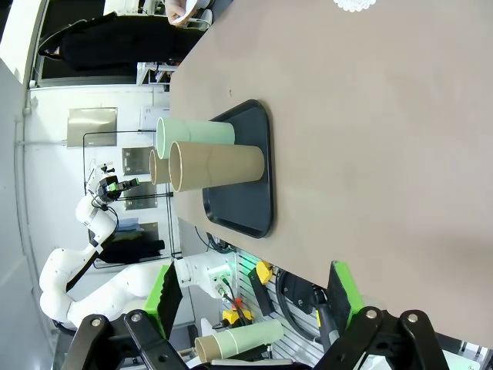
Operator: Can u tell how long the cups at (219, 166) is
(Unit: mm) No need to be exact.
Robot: about 173 mm
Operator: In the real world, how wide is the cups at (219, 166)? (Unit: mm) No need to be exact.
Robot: about 70 mm
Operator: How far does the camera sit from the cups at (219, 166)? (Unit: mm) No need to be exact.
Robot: about 454 mm
